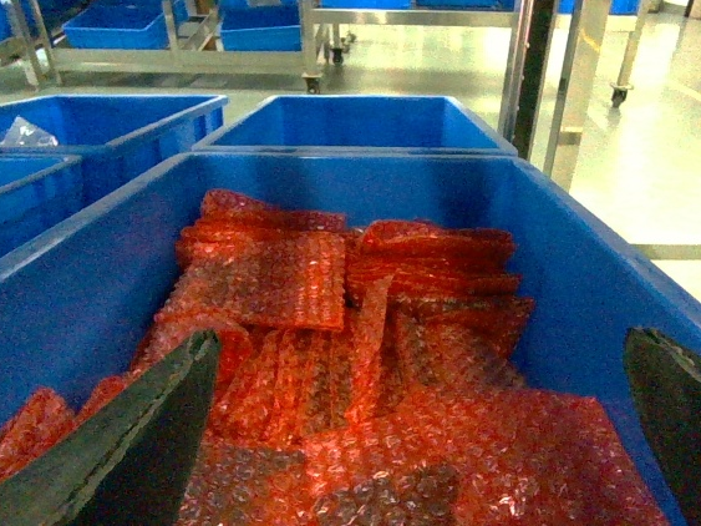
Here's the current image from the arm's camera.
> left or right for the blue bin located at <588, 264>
right
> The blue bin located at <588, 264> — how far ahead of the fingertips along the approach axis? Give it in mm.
~191 mm
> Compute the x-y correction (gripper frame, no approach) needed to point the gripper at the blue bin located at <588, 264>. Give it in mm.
right by 125 mm; down by 102 mm
